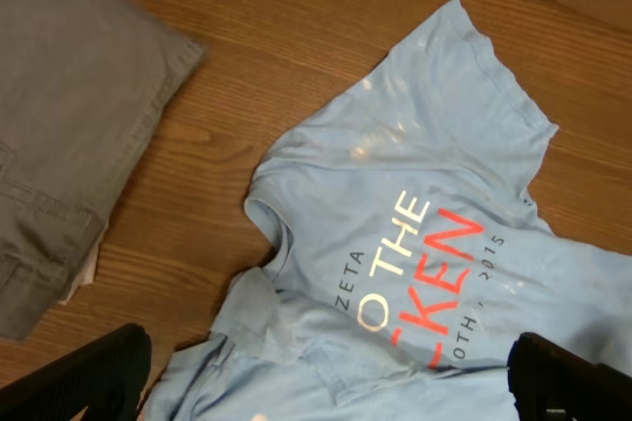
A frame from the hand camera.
Q: Operator question: is the light blue T-shirt near (392,206) to the gripper's left in this view? Yes or no?
A: no
Q: Operator question: how far should I jog the arm left/right and up/down to center on the grey garment near (75,68)?
A: 7.1 inches to the left and 1.8 inches up, roughly.
Q: Estimate how much forward motion is left before the fingertips draw level with the grey garment near (75,68).
A: 8.3 inches.
